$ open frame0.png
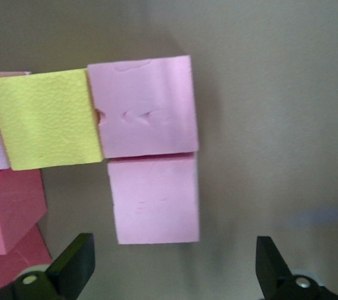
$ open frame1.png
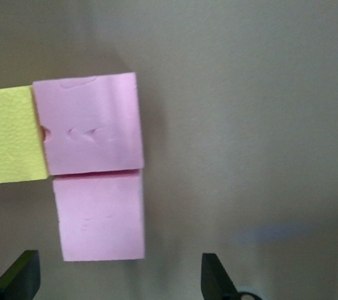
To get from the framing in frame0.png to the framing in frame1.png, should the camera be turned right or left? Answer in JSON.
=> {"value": "right"}
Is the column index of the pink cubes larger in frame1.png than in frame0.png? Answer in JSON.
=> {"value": "no"}
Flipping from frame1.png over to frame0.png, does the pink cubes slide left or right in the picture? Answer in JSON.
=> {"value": "right"}
